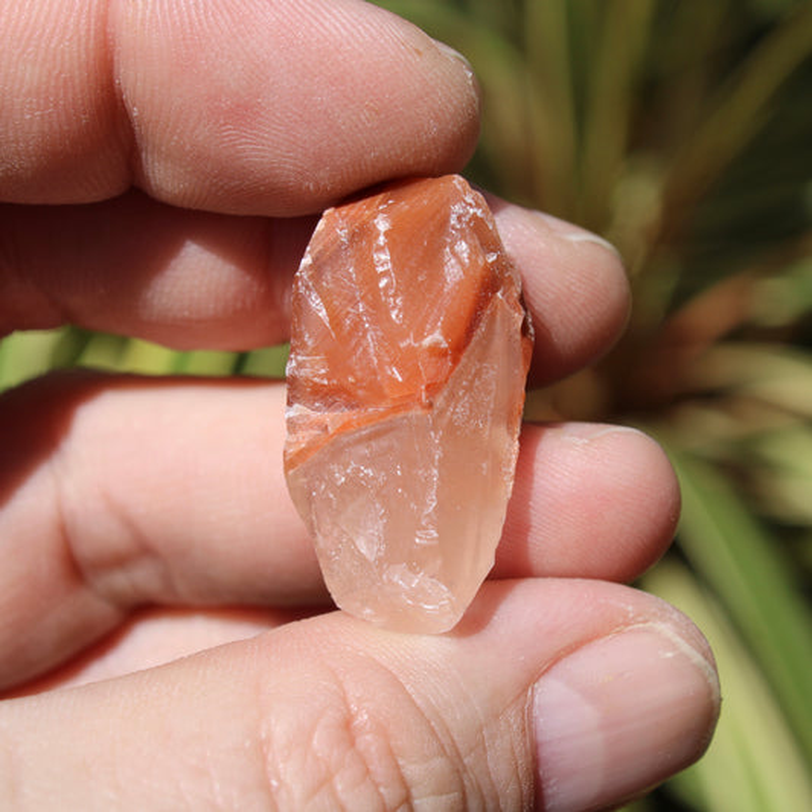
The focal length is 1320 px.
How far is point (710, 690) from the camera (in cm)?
11.6
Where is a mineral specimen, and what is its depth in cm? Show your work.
Pixel: (404, 399)
Opposite edges: (399, 628), (413, 180)
Span in the image = √((413 − 399)² + (628 − 180)²) = 448 px
True span ≈ 4.0 cm
Distance from the camera = focal length × true span ÷ span in the image = 1320 × 4.0 ÷ 448 = 11.8 cm
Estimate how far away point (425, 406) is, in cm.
11.6
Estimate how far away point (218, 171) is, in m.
0.12
